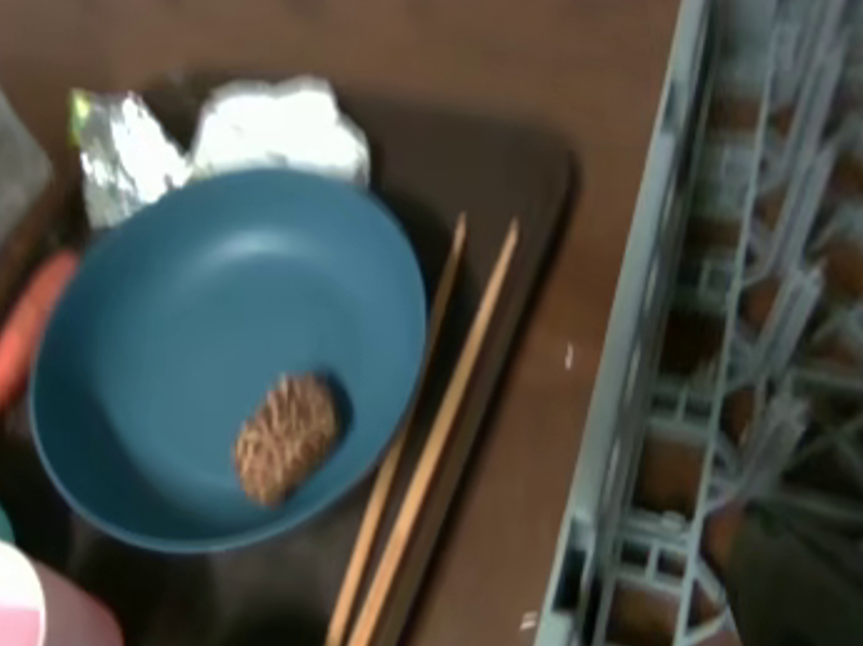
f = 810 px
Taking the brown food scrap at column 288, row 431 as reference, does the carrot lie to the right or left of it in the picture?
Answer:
Left
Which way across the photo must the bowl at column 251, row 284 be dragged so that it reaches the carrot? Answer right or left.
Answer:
Left
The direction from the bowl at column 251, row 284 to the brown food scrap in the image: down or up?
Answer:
Down
